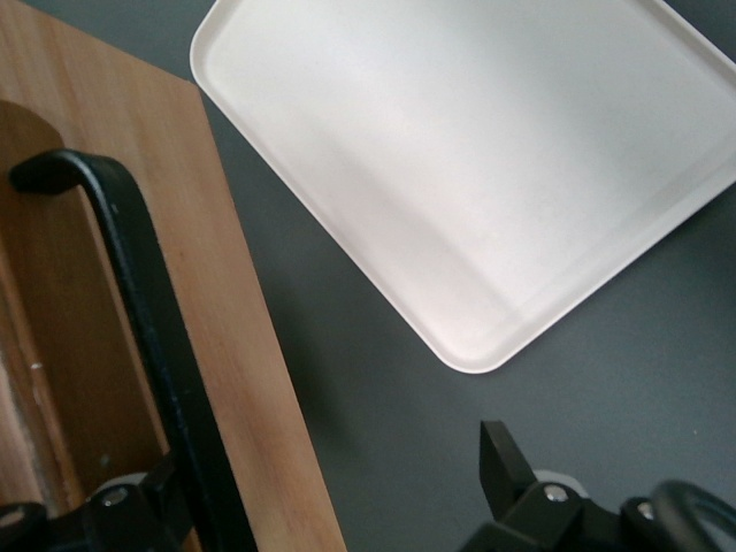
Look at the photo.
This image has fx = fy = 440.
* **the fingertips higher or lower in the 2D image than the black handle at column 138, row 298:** lower
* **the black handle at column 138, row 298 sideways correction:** left 1.9 in
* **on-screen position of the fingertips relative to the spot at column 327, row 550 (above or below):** above
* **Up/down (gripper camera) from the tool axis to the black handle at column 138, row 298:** up
